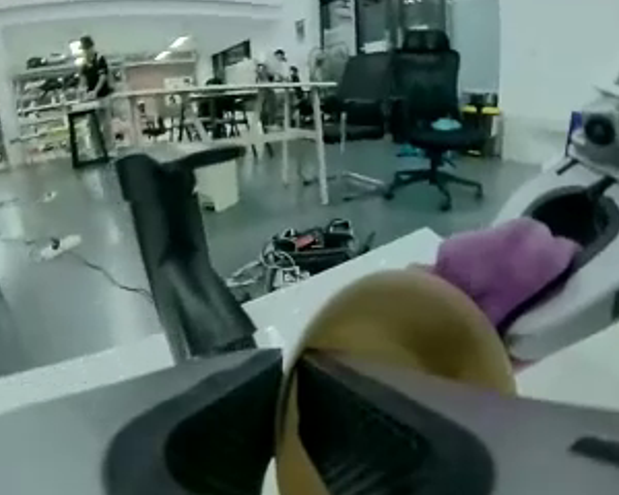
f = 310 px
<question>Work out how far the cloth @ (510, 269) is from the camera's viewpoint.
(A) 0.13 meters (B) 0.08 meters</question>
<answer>(A) 0.13 meters</answer>
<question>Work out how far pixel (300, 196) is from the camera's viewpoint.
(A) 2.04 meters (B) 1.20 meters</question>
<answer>(A) 2.04 meters</answer>
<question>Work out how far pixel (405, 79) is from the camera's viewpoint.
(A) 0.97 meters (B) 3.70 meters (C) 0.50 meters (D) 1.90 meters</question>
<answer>(D) 1.90 meters</answer>
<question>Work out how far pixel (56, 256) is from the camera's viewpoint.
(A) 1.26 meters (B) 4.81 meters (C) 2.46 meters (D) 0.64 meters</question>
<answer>(A) 1.26 meters</answer>
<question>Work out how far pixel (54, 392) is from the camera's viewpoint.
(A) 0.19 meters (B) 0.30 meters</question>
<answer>(A) 0.19 meters</answer>
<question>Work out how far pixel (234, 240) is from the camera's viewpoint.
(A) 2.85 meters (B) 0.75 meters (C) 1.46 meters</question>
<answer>(C) 1.46 meters</answer>
